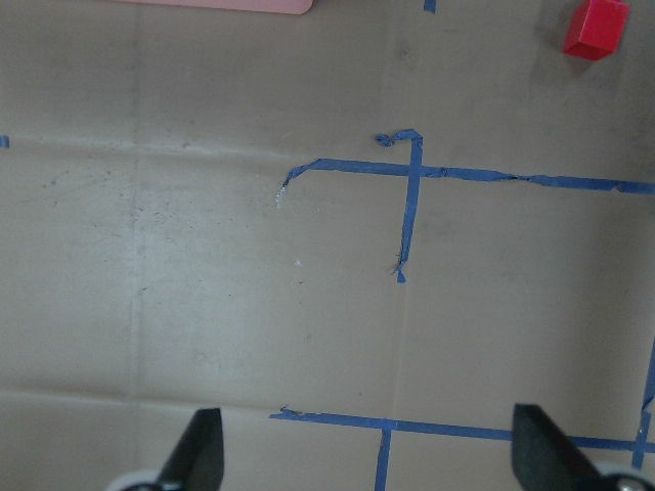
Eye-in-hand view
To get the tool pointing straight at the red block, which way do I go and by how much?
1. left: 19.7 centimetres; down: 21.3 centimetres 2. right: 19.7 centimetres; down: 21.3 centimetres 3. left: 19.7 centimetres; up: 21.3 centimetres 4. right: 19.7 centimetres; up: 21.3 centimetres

4

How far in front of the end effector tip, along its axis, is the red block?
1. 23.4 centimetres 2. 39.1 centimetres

1

